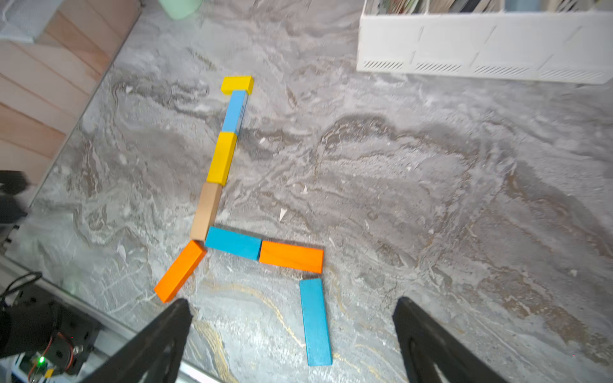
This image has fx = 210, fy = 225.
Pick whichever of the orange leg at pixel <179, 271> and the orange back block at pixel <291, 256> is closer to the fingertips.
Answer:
The orange back block.
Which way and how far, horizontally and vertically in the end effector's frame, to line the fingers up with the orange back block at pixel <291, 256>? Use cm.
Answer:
Left: 0.6 centimeters, then down: 12.7 centimeters.
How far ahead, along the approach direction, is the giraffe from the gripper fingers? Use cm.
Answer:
~23.5 centimeters.
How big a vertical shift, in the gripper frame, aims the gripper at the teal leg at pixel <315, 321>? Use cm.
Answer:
Down: 17.4 centimeters.
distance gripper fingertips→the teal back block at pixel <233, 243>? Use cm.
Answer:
~25.2 centimeters.
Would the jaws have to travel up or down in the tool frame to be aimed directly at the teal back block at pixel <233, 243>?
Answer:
Down.
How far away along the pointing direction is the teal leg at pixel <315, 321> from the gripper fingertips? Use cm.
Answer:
~11.0 centimeters.
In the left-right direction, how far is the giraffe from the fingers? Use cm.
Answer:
Left: 14.5 centimeters.
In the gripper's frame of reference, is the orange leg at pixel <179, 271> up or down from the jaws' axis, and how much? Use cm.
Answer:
Down: 16.9 centimeters.
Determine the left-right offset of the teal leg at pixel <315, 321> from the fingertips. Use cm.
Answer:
Right: 2.6 centimeters.
